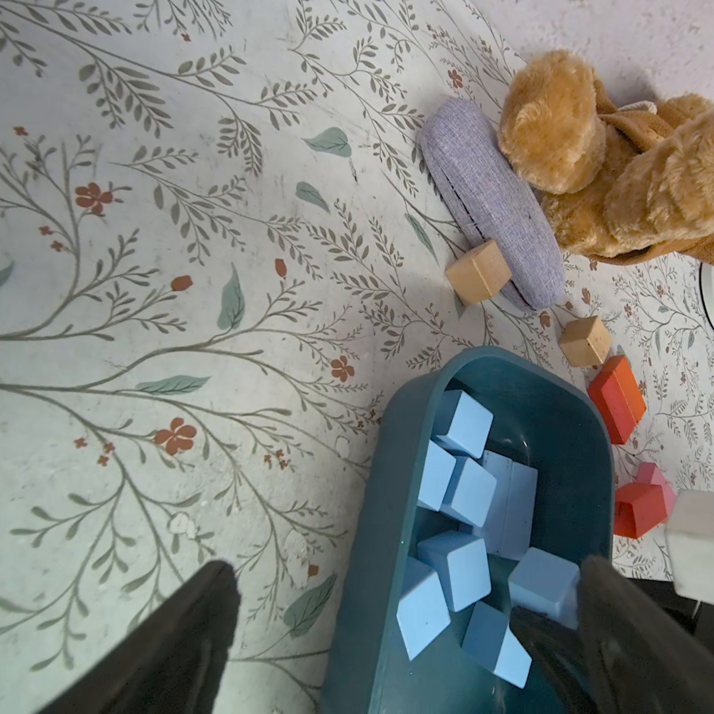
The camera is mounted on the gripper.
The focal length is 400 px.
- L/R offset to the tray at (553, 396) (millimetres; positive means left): -92
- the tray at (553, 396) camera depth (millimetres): 269
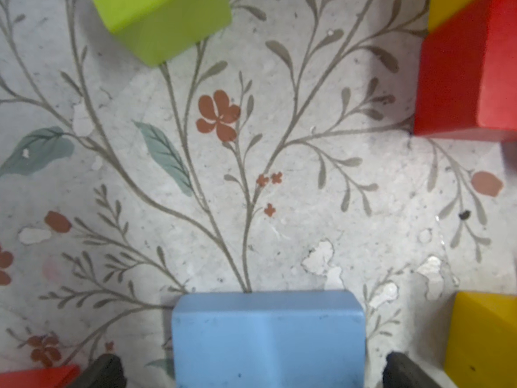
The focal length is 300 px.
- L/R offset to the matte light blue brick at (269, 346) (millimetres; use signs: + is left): -3
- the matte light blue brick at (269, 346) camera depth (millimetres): 96
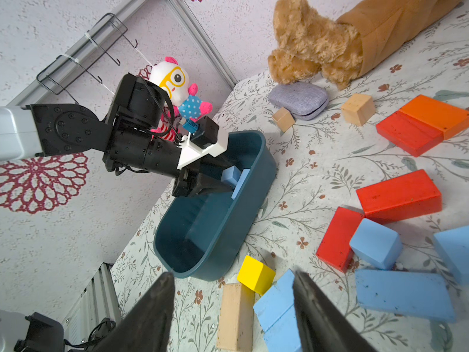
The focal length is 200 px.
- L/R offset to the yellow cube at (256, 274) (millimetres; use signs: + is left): -25
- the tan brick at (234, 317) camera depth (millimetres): 219
